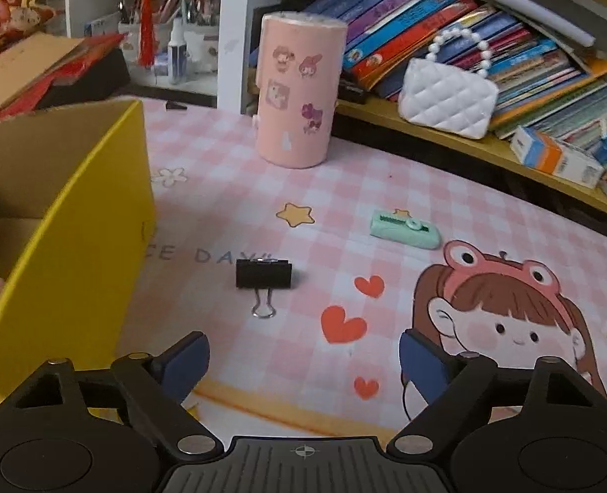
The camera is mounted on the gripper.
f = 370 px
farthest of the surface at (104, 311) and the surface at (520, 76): surface at (520, 76)
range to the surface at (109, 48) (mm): 509
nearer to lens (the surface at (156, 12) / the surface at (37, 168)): surface at (37, 168)
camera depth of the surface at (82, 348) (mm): 172
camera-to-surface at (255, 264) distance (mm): 276
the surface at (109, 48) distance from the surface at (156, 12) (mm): 183
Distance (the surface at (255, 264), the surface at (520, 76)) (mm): 456
